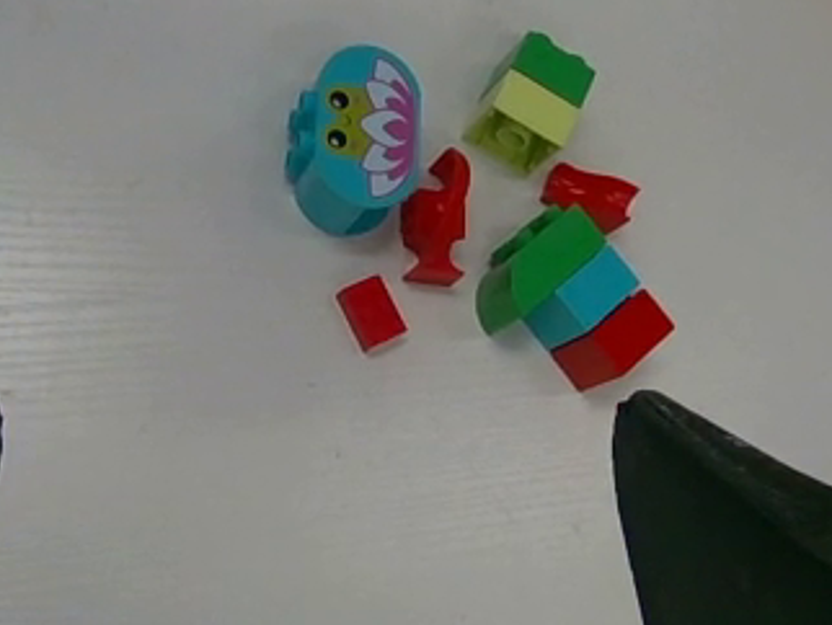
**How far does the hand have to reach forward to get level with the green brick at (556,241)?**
16.4 centimeters in the pointing direction.

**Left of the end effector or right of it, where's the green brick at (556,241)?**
right

